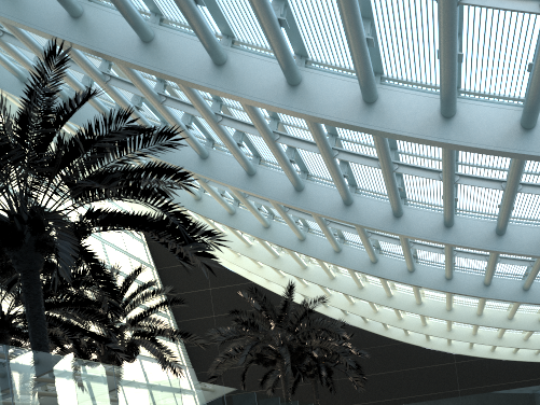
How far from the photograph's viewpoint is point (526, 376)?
132 feet

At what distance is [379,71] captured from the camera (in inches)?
469

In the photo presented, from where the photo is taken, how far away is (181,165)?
18667mm

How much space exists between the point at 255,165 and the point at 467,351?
24743 mm

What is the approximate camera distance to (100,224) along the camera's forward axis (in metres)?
12.7

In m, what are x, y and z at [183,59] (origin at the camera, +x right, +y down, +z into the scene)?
(-1.02, -1.67, 12.42)

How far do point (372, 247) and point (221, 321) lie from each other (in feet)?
73.0

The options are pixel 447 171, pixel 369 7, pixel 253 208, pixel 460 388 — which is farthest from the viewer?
pixel 460 388

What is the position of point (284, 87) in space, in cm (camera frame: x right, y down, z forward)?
(19, -134, 1210)

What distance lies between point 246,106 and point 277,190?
15.2 ft

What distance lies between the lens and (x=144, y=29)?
12265 mm

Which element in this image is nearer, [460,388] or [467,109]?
[467,109]

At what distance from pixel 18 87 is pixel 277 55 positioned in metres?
9.70

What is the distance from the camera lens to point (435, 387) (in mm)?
40841

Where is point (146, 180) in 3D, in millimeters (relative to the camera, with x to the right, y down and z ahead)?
(-1768, -273, 14255)

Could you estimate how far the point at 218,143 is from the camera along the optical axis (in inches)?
736

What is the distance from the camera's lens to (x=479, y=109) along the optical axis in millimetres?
11592

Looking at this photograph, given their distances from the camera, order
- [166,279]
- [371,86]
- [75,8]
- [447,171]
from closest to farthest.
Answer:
[371,86] → [75,8] → [447,171] → [166,279]

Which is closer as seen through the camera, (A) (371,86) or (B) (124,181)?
(A) (371,86)

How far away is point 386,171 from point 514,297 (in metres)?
9.51

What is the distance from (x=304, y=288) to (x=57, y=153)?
2546 centimetres

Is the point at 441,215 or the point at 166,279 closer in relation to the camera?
the point at 441,215

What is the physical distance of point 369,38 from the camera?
34.3 feet
